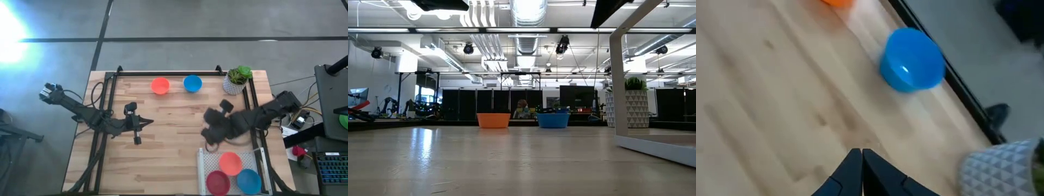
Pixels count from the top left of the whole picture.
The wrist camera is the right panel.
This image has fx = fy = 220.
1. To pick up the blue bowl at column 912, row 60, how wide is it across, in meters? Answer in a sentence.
Measured across, the blue bowl at column 912, row 60 comes to 0.115 meters.
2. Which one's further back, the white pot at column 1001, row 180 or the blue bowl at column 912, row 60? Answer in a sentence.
From the camera's viewpoint, the farther of the white pot at column 1001, row 180 and the blue bowl at column 912, row 60 is the blue bowl.
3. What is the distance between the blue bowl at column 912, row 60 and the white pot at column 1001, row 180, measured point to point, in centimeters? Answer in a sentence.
From the blue bowl at column 912, row 60 to the white pot at column 1001, row 180 it is 25.2 centimeters.
